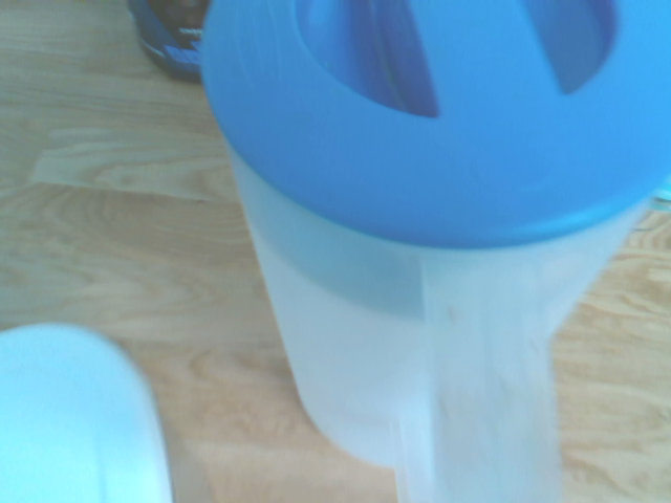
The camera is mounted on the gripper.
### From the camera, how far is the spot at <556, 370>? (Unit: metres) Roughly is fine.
approx. 0.36 metres

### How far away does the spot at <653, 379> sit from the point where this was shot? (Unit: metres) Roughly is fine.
approx. 0.36 metres

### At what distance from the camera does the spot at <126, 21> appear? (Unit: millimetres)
approx. 500 millimetres

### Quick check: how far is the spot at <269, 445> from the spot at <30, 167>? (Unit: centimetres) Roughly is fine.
approx. 25 centimetres

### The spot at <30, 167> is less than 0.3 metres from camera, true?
no

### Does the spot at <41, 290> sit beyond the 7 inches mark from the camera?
yes

